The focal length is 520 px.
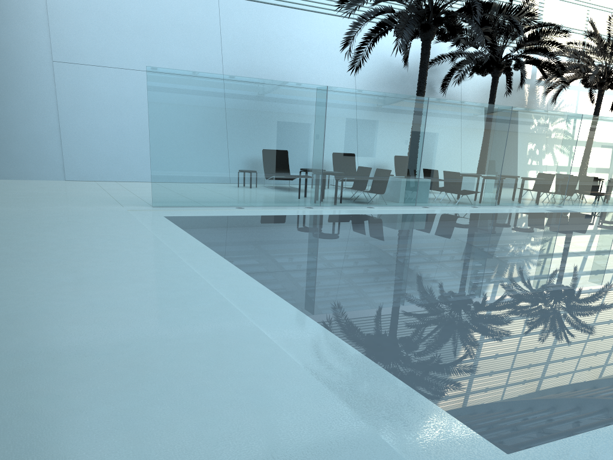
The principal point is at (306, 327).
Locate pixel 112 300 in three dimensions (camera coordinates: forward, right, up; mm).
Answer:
(4727, -1754, 237)

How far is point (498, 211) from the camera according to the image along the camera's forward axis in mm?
13972

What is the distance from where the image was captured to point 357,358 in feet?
12.7

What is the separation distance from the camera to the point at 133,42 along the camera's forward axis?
1563 centimetres

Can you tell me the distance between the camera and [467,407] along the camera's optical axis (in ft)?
10.6

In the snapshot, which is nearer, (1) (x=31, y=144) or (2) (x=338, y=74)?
(1) (x=31, y=144)

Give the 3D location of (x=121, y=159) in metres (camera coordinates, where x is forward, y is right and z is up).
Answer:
(15.84, -5.61, 5.10)

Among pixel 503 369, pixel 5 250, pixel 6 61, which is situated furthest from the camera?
pixel 6 61

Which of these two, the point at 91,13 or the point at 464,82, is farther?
the point at 464,82

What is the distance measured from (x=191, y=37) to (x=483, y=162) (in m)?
9.81

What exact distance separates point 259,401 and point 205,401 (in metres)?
0.31

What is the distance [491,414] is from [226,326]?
2155 mm

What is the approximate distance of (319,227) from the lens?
32.1 feet

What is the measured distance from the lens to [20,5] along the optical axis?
14.3m

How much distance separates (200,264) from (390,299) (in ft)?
7.89

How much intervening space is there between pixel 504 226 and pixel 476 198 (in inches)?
144

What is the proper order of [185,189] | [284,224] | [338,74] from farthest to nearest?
1. [338,74]
2. [185,189]
3. [284,224]

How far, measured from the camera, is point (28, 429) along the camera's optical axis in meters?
2.65

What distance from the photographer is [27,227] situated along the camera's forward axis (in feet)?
26.0

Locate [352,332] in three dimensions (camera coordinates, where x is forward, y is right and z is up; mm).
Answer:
(4405, 387, -47)

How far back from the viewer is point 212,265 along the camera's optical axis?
20.8 feet

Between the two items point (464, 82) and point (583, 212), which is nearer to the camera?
point (583, 212)

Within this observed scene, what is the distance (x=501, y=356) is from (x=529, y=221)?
9433mm
